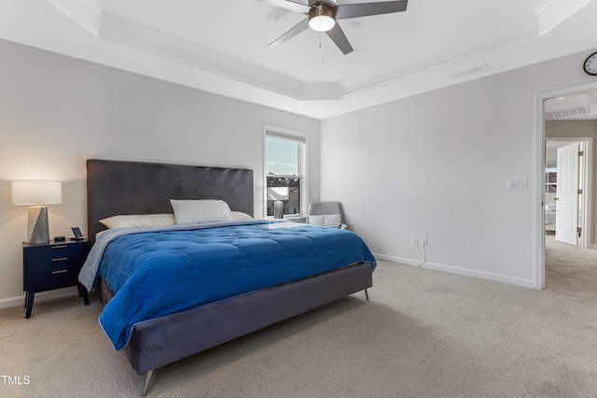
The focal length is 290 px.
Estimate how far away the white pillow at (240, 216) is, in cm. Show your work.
Edge pixels: (231, 216), (252, 216)
Real size ≈ 28.5 cm
Size in the image = 252 − 231 = 21 px
Depth = focal length × real size ÷ size in the image = 290 × 28.5 ÷ 21 = 393.6 cm
